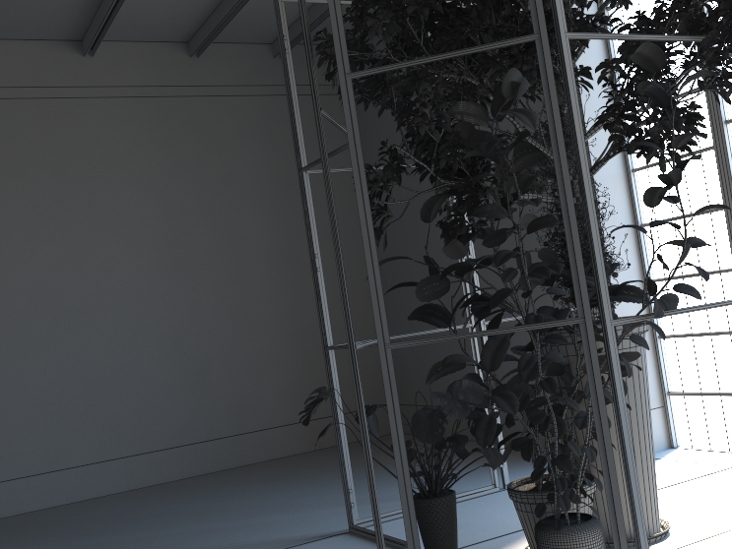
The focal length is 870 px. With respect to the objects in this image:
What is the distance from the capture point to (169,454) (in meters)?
8.31

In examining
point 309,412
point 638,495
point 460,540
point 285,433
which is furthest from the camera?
point 285,433

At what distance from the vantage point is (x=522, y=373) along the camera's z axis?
13.3 ft

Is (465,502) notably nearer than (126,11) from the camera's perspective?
Yes

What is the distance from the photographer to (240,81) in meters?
9.10

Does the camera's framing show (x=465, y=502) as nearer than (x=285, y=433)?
Yes

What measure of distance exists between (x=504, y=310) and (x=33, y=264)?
5.27m

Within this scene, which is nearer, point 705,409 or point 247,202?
point 705,409

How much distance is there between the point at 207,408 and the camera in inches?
336

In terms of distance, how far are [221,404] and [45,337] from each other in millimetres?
1801

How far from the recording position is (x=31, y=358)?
25.6ft

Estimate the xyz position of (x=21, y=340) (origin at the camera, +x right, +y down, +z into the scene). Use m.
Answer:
(-3.12, 0.60, 7.79)

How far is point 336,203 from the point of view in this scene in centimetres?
947

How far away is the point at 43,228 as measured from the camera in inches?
315

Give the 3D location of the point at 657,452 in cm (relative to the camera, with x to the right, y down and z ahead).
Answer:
(215, 131, 650)

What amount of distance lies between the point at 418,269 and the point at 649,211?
2.74 meters

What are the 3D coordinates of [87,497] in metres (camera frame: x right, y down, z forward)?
(-2.56, 2.05, 7.91)

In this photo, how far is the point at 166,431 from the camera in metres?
8.32

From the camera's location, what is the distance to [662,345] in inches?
259

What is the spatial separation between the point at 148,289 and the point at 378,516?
5092mm

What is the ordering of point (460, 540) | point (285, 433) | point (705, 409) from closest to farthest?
point (460, 540)
point (705, 409)
point (285, 433)

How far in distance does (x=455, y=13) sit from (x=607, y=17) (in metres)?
0.71

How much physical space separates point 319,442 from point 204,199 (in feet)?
9.10
